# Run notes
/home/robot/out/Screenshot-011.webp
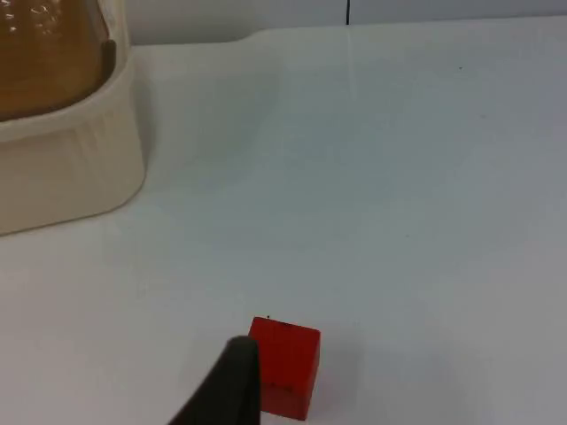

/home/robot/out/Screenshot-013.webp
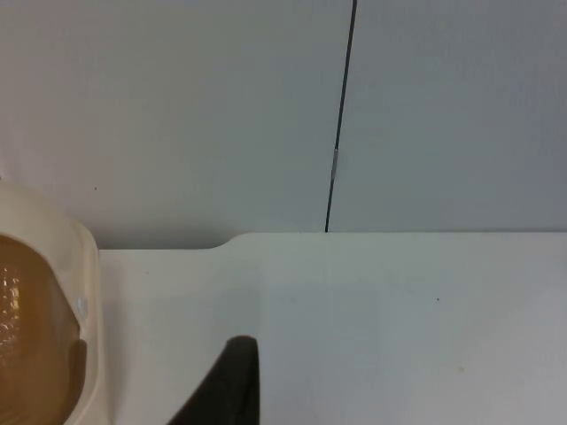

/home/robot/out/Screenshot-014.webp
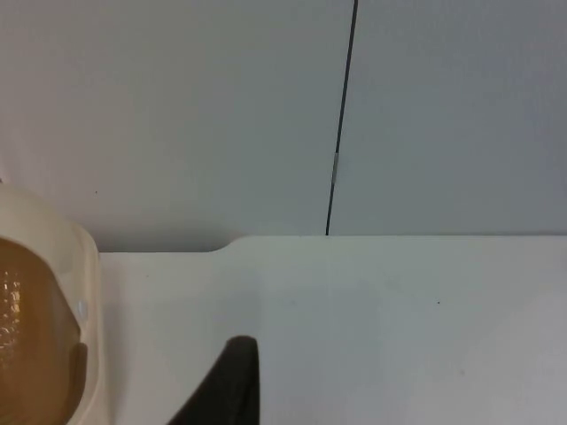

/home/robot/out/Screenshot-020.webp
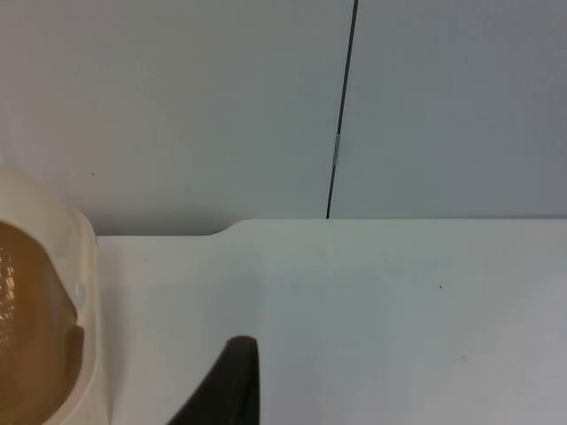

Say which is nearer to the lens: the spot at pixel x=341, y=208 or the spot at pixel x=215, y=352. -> the spot at pixel x=215, y=352
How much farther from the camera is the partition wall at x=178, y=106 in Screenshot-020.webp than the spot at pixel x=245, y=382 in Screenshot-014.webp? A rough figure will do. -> 48cm
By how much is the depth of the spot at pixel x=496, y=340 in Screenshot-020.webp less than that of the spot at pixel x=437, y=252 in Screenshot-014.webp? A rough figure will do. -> 11cm
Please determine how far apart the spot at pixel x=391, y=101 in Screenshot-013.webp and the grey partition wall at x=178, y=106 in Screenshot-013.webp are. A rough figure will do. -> 22cm
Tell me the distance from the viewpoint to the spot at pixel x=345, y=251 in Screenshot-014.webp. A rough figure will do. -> 71cm
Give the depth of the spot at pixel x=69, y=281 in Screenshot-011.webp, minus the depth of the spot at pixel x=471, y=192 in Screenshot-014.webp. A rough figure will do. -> -21cm
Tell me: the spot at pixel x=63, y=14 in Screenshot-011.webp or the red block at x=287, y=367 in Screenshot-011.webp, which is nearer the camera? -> the red block at x=287, y=367 in Screenshot-011.webp
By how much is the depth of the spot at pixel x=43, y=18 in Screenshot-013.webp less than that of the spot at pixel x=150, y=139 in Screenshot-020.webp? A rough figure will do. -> 11cm
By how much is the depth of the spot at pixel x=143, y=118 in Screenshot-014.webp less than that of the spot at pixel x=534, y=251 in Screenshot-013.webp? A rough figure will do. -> 13cm
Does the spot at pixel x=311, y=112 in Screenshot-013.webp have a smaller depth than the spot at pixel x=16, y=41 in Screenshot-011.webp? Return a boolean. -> false
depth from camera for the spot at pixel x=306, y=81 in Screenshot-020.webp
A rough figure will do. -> 55cm
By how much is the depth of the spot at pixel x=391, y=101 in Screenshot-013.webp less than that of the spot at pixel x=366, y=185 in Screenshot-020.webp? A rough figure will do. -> 10cm
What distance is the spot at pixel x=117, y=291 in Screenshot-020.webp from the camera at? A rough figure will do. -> 62cm
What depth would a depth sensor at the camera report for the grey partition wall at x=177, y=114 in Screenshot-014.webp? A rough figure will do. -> 58cm
